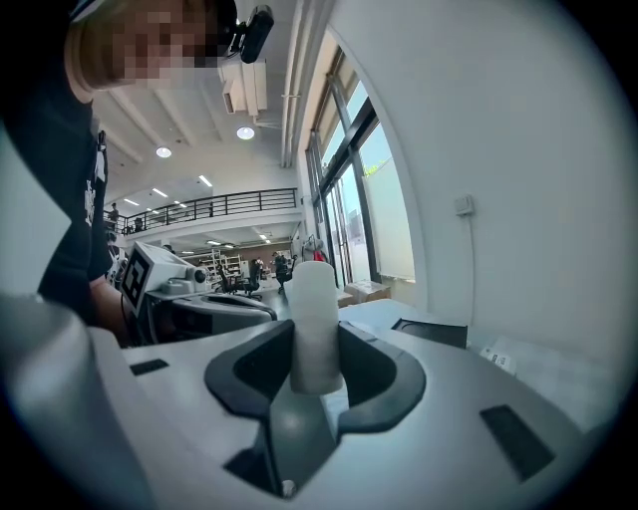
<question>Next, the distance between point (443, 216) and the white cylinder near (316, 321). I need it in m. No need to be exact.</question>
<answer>About 0.9 m.</answer>
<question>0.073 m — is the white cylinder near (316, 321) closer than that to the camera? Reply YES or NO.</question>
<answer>NO.</answer>
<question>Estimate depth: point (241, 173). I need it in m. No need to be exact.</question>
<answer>About 4.6 m.</answer>
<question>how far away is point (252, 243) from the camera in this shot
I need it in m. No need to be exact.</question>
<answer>About 5.7 m.</answer>
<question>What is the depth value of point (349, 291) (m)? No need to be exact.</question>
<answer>About 1.6 m.</answer>
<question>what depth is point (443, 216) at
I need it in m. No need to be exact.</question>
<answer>About 0.7 m.</answer>
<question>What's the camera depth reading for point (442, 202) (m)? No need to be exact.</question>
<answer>About 0.7 m.</answer>
